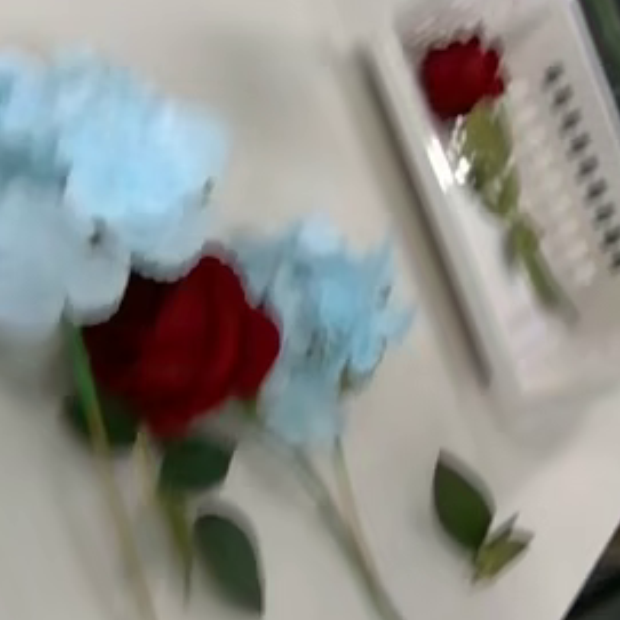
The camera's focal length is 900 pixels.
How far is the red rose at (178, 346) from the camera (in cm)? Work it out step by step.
Actual size: about 7.9 cm
Edges: (116, 395), (245, 296)
Apparent size = sqrt((245 - 116)^2 + (395 - 296)^2) = 163 px
Distance from the camera = focal length * actual size / apparent size = 900 * 7.9 / 163 = 43.6 cm
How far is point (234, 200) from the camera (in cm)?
57.0
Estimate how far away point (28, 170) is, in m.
0.35
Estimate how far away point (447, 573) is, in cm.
64.7
